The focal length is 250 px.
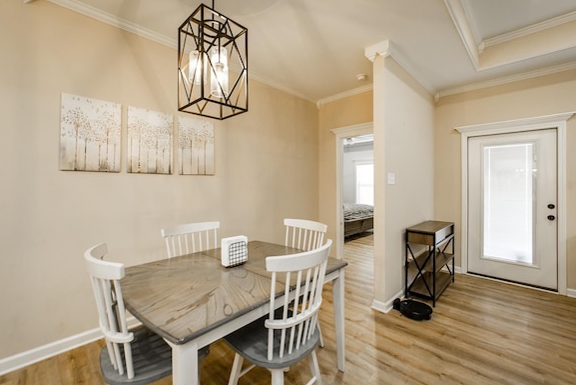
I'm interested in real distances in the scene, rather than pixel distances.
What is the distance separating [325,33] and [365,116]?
1560mm

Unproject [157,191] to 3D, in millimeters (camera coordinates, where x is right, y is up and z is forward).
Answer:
(-1247, 10, 2396)

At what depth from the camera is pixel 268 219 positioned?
3.47 metres

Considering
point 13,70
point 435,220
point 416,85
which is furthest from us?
point 435,220

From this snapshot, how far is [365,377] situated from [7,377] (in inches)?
94.0

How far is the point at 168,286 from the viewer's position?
4.30 feet

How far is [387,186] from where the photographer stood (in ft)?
8.56

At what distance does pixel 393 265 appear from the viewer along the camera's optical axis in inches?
108

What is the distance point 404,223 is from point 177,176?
2.55 meters

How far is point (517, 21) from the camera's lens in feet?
8.30

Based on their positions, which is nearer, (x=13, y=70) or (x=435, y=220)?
(x=13, y=70)

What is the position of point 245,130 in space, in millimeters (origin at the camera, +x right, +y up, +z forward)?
(-541, 774, 3174)

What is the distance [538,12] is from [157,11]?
3.41 meters

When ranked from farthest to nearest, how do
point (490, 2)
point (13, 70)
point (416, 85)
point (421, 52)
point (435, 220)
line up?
point (435, 220) > point (416, 85) > point (421, 52) > point (490, 2) > point (13, 70)

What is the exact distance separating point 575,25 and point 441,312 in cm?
302

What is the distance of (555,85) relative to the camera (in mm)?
3011

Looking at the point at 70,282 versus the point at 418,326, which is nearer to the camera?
the point at 70,282

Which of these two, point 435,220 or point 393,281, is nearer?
point 393,281

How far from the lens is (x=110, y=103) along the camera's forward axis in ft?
6.92

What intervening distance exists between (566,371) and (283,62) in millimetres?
3580

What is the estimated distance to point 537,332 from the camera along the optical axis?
2251mm

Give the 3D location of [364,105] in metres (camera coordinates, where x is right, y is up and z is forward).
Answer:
(1.12, 1.27, 3.75)

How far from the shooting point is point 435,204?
12.7ft
